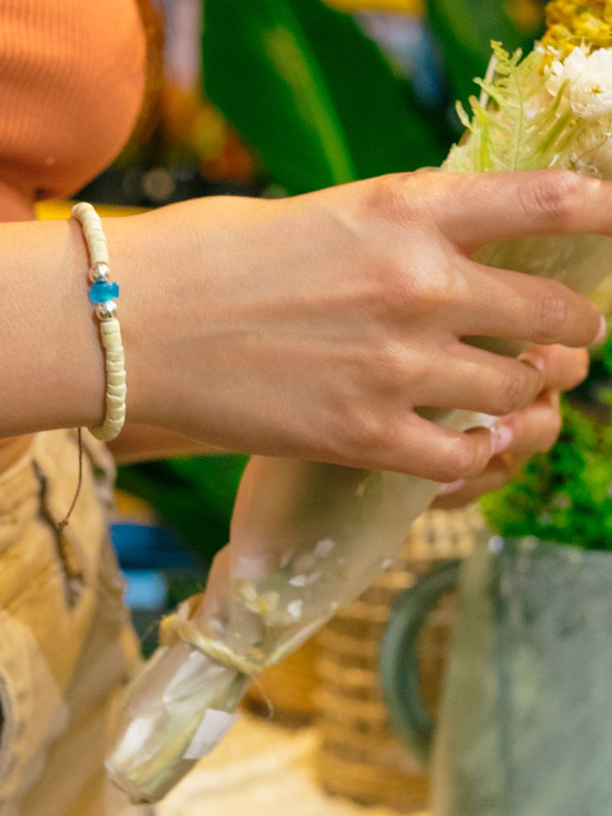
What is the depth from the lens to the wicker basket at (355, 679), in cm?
138.4
